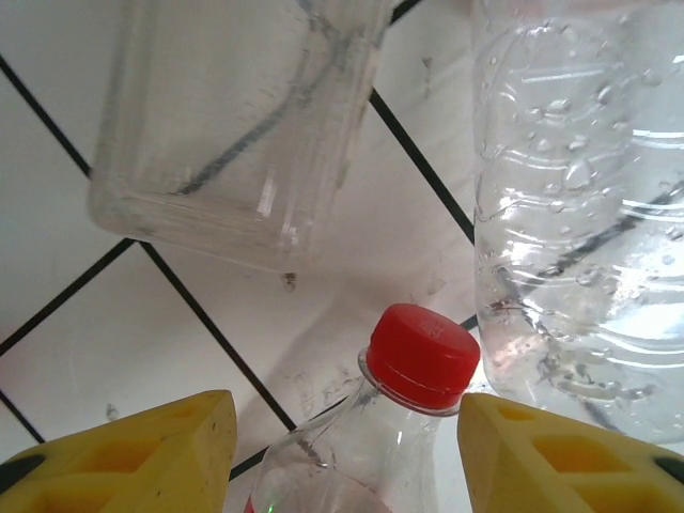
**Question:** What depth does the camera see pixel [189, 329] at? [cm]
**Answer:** 16.6 centimetres

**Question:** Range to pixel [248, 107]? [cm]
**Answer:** 14.7 centimetres

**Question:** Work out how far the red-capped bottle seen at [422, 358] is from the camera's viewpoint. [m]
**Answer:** 0.106 metres

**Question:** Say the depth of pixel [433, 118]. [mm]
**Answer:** 141 millimetres

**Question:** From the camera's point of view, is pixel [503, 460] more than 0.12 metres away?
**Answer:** No

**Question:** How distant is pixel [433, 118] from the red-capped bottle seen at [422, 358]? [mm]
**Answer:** 81 millimetres

